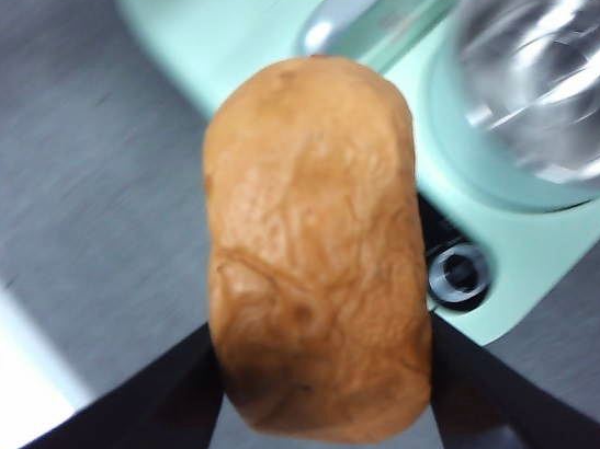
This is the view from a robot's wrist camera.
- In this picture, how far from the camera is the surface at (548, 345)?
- Roughly 36.7 cm
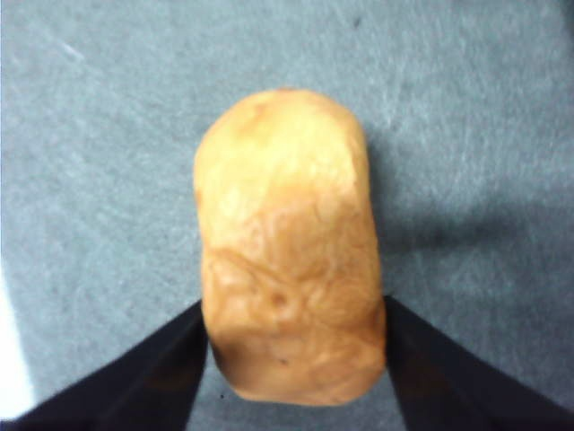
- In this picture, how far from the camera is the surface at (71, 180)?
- Roughly 14.4 cm
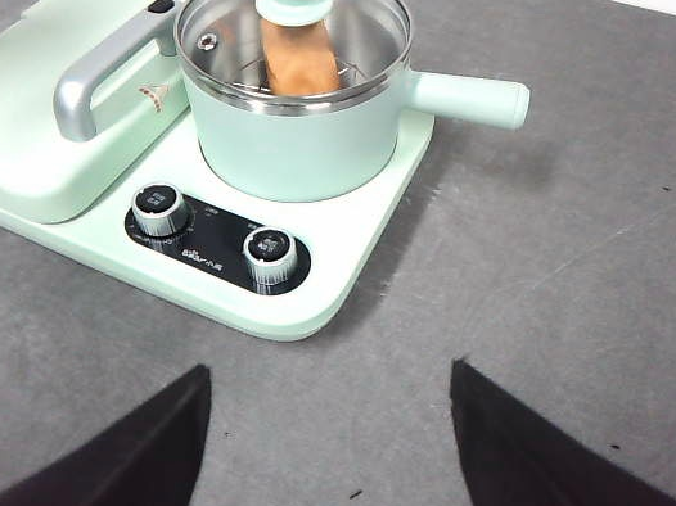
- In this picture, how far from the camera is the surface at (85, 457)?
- Roughly 8.4 cm
